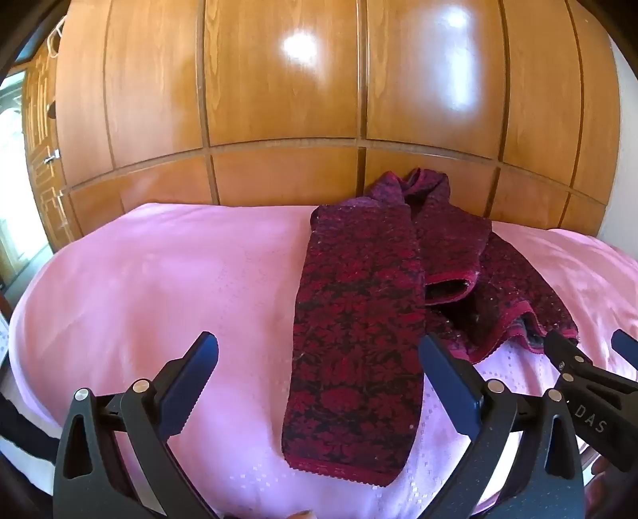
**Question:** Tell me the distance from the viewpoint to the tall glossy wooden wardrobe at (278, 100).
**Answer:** Somewhere near 45.2 centimetres.

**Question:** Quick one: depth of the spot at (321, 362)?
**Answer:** Maybe 19.8 centimetres.

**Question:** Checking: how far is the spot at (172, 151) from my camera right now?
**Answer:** The depth is 51.6 centimetres.

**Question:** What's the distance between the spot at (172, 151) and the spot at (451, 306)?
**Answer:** Roughly 70.5 centimetres.

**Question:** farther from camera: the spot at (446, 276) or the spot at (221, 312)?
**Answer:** Probably the spot at (221, 312).

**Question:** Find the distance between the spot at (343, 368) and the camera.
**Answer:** Around 19.0 centimetres.

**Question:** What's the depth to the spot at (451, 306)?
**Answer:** The depth is 24.2 centimetres.

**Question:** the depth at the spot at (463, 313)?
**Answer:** Around 22.5 centimetres.

